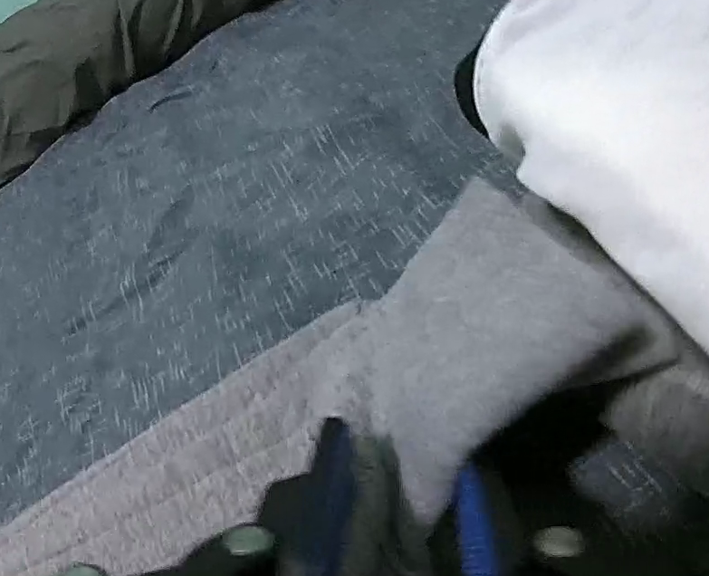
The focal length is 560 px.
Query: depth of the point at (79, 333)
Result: 299 mm
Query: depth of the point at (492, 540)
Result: 75 mm
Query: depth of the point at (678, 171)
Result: 90 mm
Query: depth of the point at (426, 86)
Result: 316 mm
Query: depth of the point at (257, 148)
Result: 353 mm
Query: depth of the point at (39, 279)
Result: 376 mm
